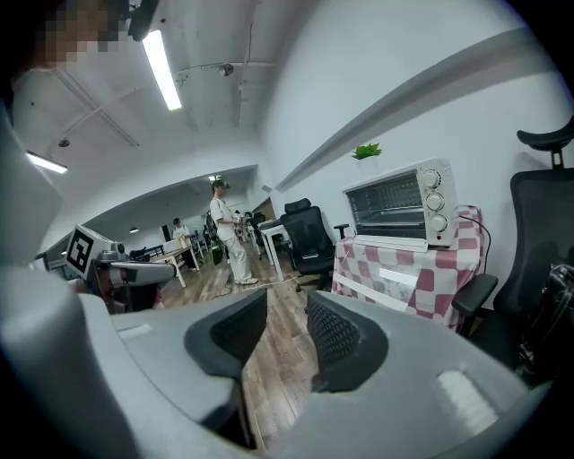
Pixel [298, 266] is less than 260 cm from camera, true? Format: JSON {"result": true}
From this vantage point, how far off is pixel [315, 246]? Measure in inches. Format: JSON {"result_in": 61}
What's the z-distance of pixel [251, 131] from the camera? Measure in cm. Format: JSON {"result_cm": 260}
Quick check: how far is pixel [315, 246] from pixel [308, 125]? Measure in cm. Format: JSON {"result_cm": 134}
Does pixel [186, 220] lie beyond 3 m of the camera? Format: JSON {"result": true}
